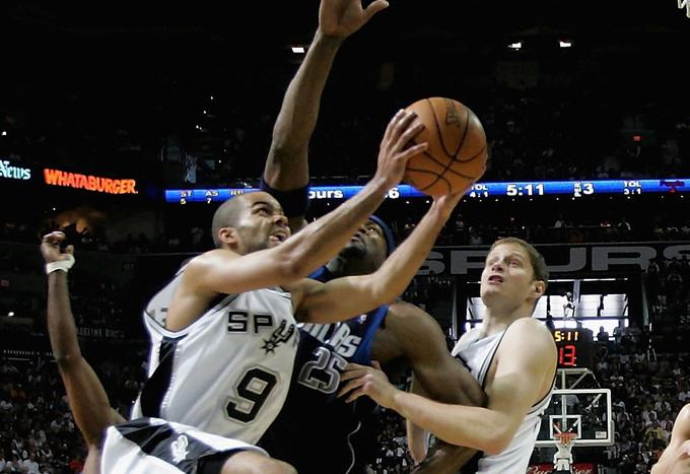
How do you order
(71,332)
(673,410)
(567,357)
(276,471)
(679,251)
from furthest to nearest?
(679,251) → (673,410) → (567,357) → (71,332) → (276,471)

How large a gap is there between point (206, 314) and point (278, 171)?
0.91 metres

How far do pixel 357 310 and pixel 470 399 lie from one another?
537 millimetres

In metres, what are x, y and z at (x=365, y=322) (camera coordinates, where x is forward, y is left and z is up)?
(4.01, -0.08, -0.33)

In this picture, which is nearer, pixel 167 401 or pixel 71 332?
pixel 167 401

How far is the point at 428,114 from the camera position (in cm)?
337

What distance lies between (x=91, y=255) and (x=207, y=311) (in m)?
22.6

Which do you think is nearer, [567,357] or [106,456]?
[106,456]

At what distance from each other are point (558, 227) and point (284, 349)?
2042cm

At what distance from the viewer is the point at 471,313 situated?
24.0 meters

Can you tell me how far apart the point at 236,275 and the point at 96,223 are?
79.3 feet

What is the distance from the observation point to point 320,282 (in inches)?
153

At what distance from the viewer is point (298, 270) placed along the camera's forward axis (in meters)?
3.23

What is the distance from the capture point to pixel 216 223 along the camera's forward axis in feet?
12.4

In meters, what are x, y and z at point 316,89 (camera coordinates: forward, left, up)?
(4.00, 0.11, 0.56)

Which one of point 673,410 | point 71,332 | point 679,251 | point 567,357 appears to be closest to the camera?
point 71,332

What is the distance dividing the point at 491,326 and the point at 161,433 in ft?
5.07

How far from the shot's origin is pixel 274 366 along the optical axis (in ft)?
11.4

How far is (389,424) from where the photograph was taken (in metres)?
18.2

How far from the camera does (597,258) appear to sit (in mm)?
22641

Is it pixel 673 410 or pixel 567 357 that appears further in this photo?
pixel 673 410

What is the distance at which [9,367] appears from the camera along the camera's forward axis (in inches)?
837

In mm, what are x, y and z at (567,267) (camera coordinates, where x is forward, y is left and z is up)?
(22672, -4819, -659)
